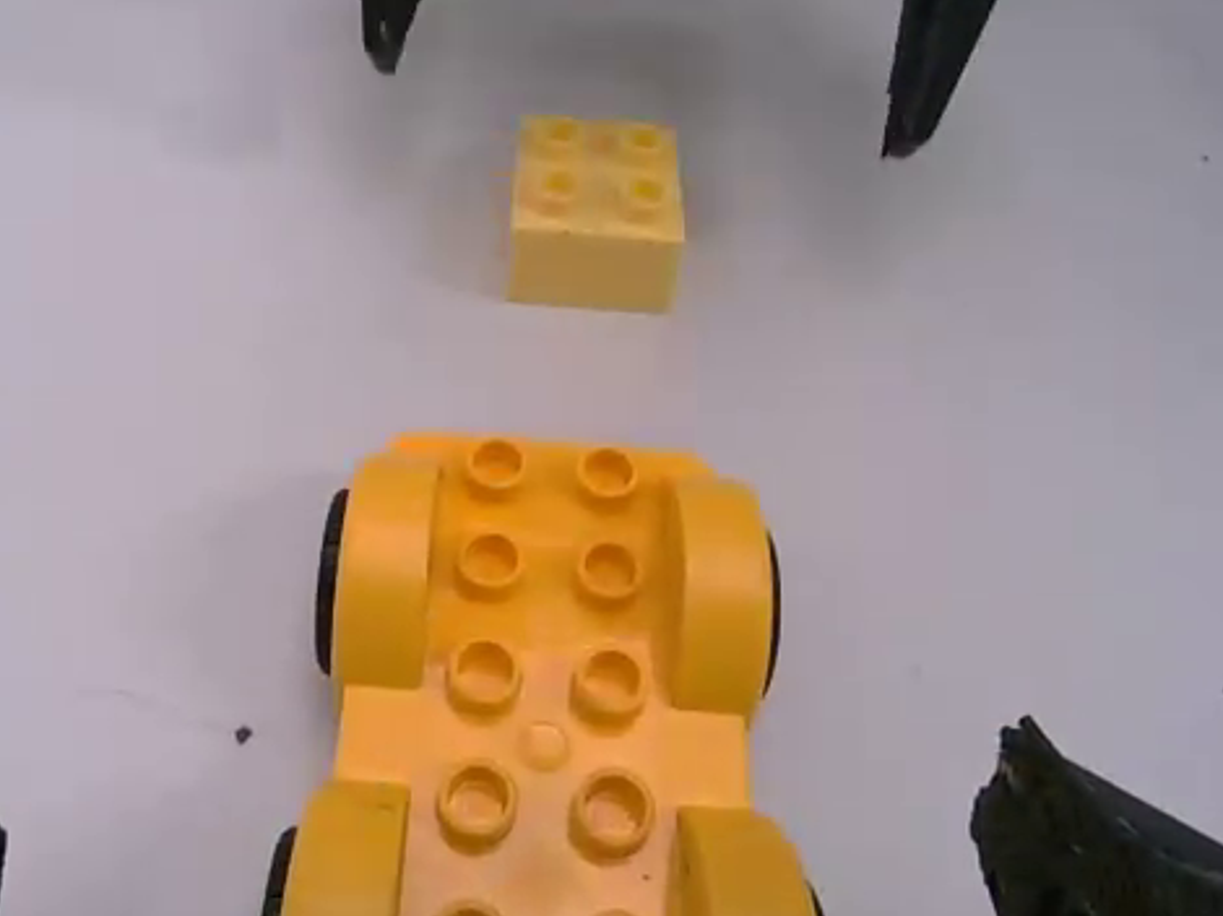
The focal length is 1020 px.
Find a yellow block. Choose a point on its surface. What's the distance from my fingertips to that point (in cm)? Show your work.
Where the fingertips would meet: at (475, 805), depth ≈ 9.5 cm
Yellow block: at (594, 193), depth ≈ 19.4 cm
Ahead = object depth − fingertip depth = 19.4 − 9.5 = 9.9 cm
Right of the fingertips ≈ 2.3 cm
Down from the fingertips ≈ -8.1 cm
Distance = √(ahead² + right² + down²) = √(9.9² + 2.3² + (-8.1)²) = 13.0 cm
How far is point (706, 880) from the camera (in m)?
0.110
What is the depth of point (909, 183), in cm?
23.2
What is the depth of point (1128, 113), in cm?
25.4
